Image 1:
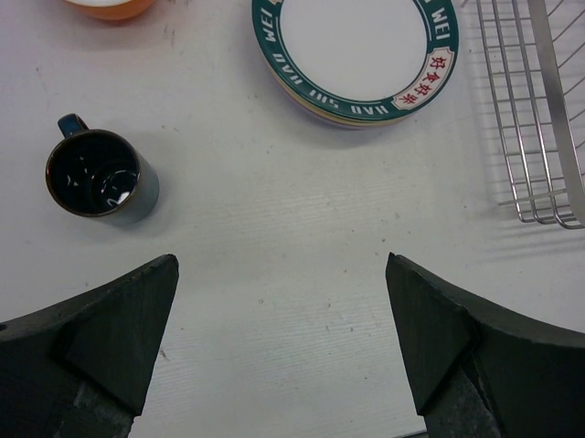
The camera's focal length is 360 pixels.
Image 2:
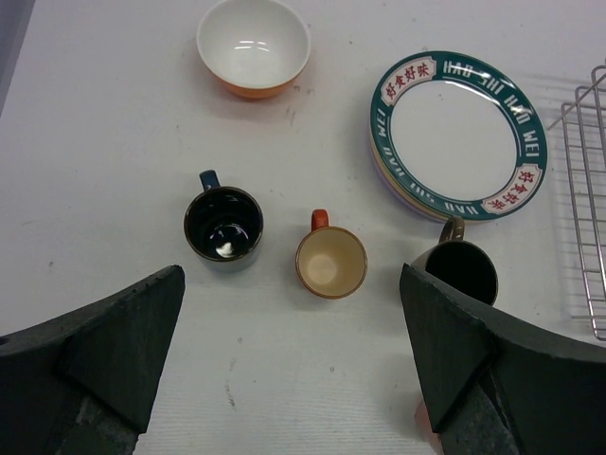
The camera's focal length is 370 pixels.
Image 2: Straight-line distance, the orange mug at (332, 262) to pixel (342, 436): 0.162 m.
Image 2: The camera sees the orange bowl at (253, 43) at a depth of 0.408 m.
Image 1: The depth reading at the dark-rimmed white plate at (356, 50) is 0.343 m.
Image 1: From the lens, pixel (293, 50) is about 0.325 m away.
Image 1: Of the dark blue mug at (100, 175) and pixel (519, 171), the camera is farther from pixel (519, 171).
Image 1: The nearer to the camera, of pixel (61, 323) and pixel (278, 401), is pixel (61, 323).
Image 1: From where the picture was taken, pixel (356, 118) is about 0.311 m away.
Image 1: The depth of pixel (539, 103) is 0.406 m.
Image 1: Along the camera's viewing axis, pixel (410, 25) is 0.354 m out.
